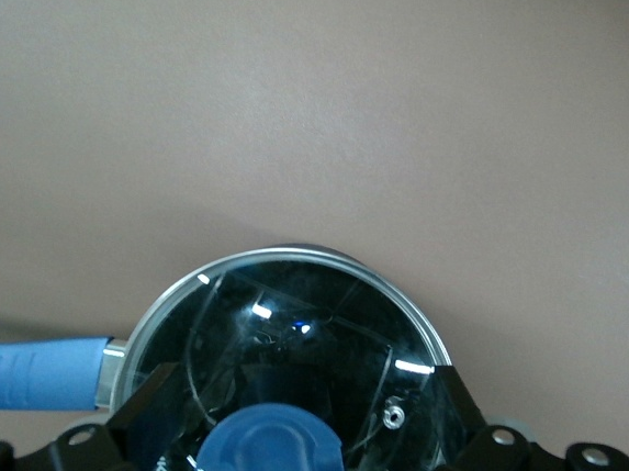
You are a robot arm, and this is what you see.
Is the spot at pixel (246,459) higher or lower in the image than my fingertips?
Lower.
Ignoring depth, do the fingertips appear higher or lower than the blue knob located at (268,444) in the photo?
Higher.
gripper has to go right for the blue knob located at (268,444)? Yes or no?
No.
